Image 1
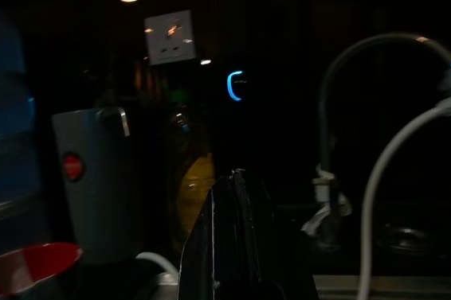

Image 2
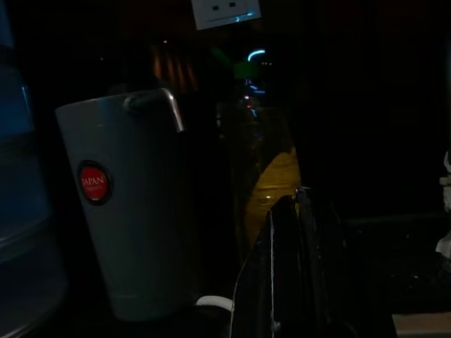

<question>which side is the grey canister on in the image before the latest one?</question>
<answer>left</answer>
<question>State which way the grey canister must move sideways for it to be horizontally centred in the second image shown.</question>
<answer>right</answer>
